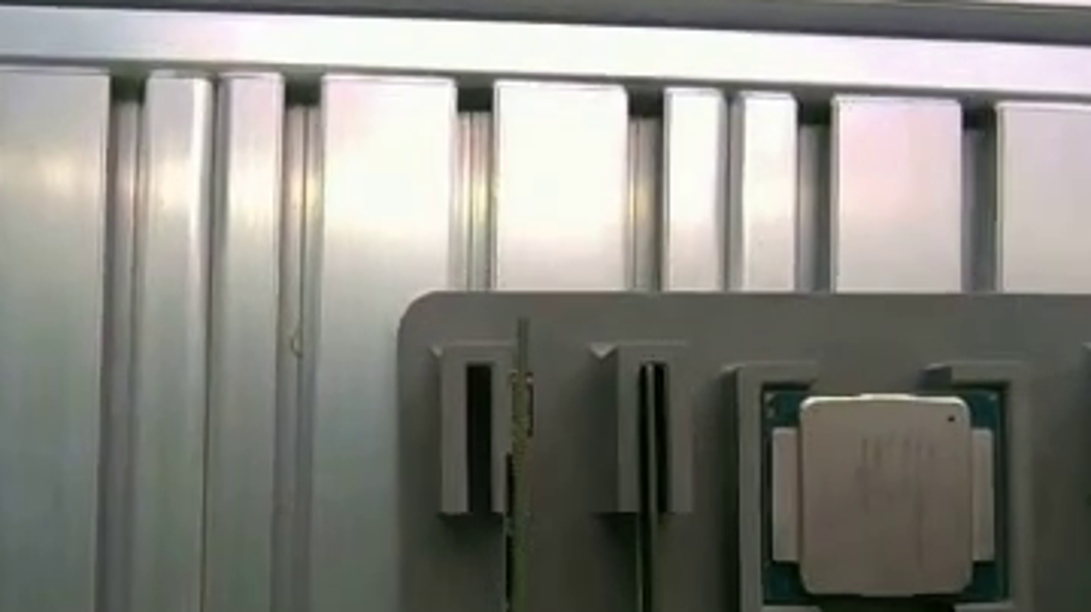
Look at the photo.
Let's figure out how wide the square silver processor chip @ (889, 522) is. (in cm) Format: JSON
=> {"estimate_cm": 3.8}
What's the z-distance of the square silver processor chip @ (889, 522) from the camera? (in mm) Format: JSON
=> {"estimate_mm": 255}
